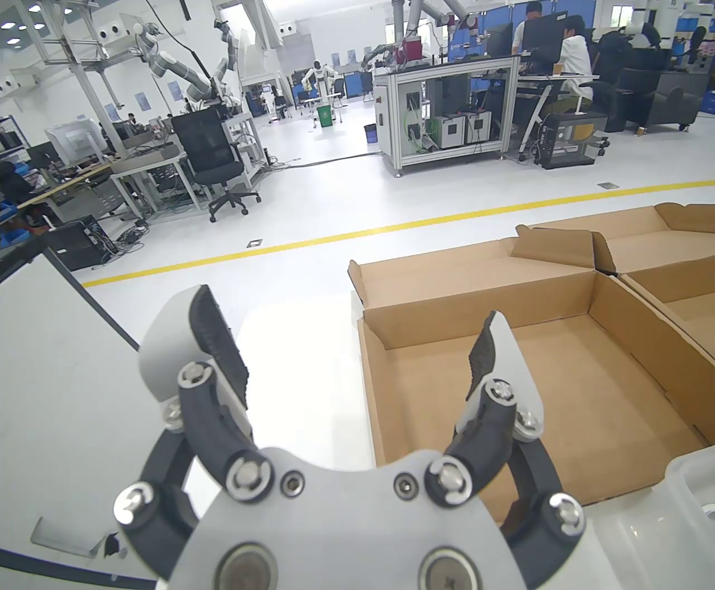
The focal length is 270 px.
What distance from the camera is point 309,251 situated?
203.9 centimetres

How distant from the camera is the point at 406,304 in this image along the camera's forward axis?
0.346 metres

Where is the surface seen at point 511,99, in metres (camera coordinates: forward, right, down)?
(2.527, 1.644, -1.989)

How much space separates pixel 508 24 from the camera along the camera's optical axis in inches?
96.30

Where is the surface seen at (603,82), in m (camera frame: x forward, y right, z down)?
(2.388, 2.585, -2.184)

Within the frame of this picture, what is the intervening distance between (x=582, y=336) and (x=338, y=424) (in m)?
0.330

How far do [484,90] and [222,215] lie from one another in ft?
11.183

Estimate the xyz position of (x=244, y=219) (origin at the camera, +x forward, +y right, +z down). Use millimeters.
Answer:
(2720, -1048, -808)

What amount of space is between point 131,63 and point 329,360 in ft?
17.777

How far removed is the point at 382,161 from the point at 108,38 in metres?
3.754

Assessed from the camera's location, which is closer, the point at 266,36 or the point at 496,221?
the point at 496,221

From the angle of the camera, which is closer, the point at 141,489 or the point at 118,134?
the point at 141,489

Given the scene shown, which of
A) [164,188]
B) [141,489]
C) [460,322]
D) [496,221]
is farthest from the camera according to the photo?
[164,188]

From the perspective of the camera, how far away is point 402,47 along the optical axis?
2.501 meters

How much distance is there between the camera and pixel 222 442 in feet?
0.218

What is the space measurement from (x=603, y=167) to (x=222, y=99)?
416.5 centimetres

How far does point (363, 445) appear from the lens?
29.6 centimetres

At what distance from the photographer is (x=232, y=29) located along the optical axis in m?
3.174

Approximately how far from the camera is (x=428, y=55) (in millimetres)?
2580

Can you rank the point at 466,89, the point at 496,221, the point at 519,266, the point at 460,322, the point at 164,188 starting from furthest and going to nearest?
the point at 164,188, the point at 466,89, the point at 496,221, the point at 519,266, the point at 460,322

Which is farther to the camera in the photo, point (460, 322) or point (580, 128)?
point (580, 128)

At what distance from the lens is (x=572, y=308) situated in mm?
350

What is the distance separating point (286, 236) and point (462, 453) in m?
2.387
